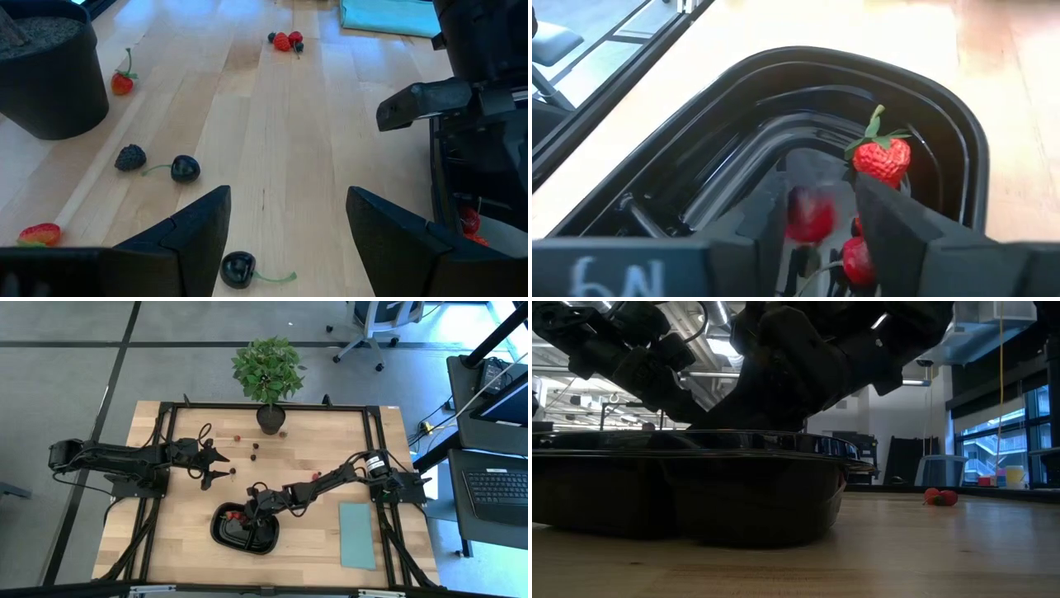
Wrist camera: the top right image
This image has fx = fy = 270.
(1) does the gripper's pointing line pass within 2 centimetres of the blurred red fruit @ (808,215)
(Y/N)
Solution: N
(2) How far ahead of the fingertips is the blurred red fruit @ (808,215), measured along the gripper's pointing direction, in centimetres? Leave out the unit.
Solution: 3.9
